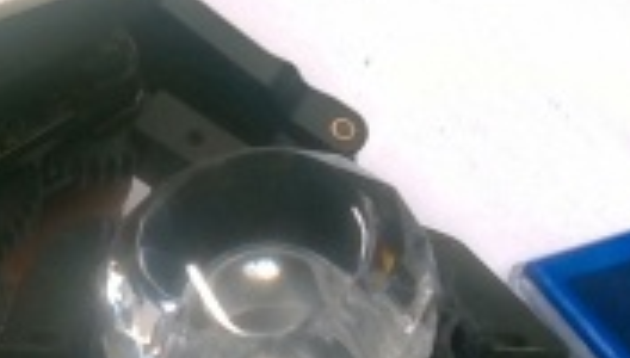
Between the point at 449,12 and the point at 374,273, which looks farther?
the point at 449,12

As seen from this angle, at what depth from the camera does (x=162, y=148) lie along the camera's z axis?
5.57 inches

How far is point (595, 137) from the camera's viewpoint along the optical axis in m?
0.30

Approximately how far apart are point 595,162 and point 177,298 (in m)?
0.24

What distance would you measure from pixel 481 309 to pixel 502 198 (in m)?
0.20

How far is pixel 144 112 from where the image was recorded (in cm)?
14.3

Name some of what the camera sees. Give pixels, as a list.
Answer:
- clear knob [266,306]

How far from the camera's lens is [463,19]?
0.36 metres

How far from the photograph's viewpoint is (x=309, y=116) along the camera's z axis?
15.2 cm

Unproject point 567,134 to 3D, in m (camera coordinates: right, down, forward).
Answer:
(0.090, -0.015, 0.306)

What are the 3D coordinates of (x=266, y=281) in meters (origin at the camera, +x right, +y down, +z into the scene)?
(-0.005, 0.011, 0.083)

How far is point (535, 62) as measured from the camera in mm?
341

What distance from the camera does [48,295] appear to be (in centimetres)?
8.2

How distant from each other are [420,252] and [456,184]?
7.90 inches

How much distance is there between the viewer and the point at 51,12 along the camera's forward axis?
13.1 cm

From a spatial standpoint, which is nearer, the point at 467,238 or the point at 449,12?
the point at 467,238

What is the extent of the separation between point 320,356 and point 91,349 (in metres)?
0.02

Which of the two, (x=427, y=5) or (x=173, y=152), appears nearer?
(x=173, y=152)
